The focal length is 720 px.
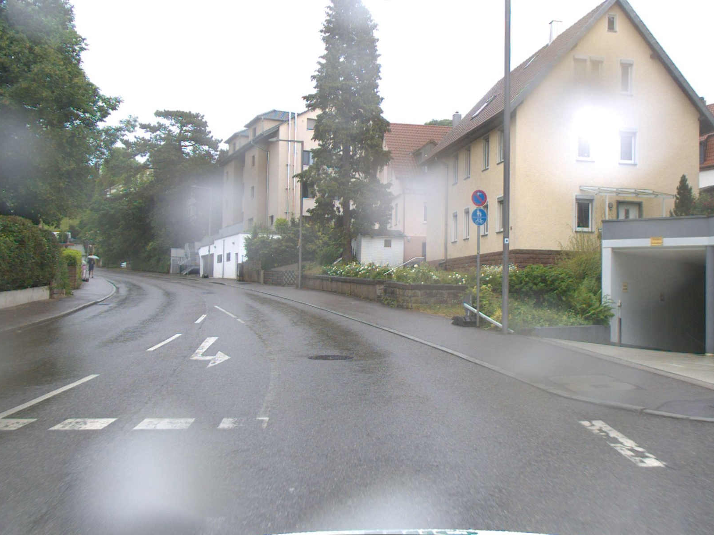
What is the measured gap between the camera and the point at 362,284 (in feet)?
101

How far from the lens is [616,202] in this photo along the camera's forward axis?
30.3m

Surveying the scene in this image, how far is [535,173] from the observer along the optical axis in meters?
29.7

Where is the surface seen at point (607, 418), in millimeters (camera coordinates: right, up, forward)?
(2563, -1483, 7308)

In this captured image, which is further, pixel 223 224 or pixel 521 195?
pixel 223 224

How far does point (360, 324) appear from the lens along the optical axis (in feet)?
65.0

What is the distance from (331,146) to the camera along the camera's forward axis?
3980cm

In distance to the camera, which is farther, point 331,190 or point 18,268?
point 331,190

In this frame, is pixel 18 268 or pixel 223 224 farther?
pixel 223 224

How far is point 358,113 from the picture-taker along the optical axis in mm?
42809

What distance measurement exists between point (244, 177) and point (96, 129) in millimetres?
42185

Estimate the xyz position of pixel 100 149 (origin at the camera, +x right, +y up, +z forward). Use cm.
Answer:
(-974, 428, 2779)

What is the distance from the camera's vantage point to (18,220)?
26057 millimetres

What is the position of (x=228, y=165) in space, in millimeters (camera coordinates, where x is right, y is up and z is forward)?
(-13608, 10377, 77109)

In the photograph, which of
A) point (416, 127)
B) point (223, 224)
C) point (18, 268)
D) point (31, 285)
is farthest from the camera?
point (223, 224)

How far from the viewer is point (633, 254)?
63.7 ft

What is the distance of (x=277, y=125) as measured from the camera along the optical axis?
68.0 m

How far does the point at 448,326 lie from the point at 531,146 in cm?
1408

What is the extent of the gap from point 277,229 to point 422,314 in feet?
133

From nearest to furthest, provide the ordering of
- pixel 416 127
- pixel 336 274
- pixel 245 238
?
pixel 336 274 < pixel 416 127 < pixel 245 238

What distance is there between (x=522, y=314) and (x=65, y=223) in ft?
62.7

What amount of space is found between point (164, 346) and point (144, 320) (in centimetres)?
673

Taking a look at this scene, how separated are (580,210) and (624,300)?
14868 mm
